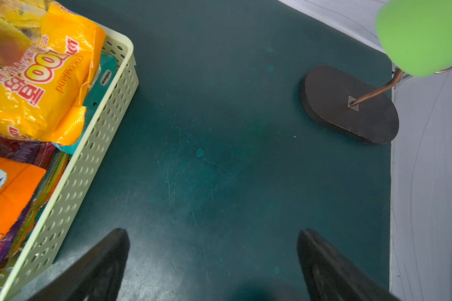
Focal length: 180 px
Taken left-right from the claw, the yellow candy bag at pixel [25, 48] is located 19 cm to the left.
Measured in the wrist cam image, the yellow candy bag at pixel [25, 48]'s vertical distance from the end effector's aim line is 8 cm up.
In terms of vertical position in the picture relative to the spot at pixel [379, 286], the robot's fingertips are further up.
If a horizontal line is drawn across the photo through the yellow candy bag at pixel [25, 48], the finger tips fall below it.
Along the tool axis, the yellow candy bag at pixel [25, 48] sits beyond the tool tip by 13 cm.
